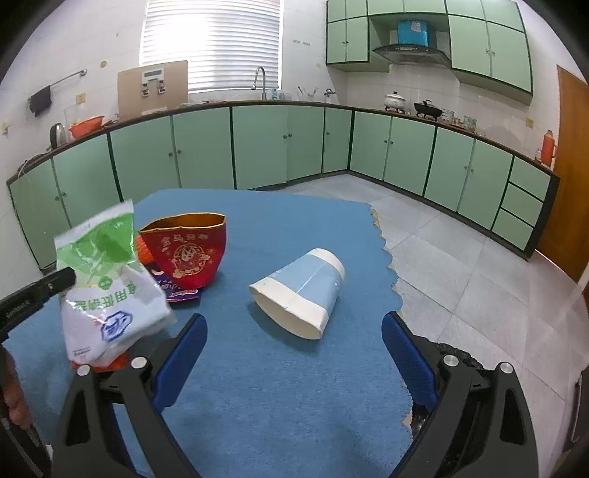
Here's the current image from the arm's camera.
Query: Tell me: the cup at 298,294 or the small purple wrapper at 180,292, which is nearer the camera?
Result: The cup
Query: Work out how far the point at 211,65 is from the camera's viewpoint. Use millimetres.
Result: Around 1425 millimetres
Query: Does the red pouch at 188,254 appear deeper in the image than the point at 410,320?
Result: No
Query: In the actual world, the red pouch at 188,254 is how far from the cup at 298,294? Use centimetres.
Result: Around 13.3 centimetres
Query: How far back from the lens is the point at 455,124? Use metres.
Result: Around 1.402 metres
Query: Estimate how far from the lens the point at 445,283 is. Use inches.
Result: Around 39.2 inches
